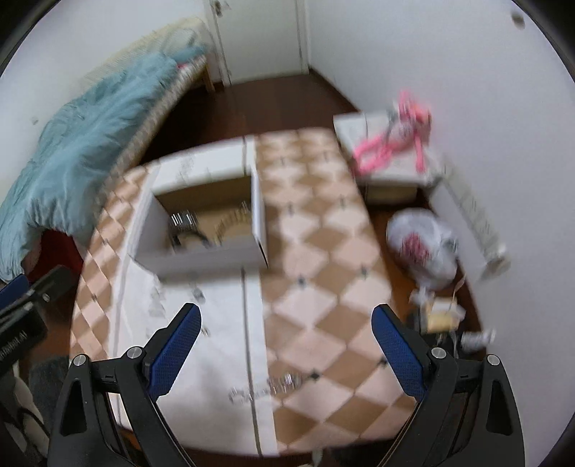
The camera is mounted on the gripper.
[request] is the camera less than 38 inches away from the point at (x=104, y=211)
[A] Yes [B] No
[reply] [A] Yes
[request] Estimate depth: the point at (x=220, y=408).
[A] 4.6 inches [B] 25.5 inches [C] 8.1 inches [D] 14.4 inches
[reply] [C] 8.1 inches
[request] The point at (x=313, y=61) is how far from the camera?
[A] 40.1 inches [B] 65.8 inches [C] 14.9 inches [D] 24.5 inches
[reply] [B] 65.8 inches
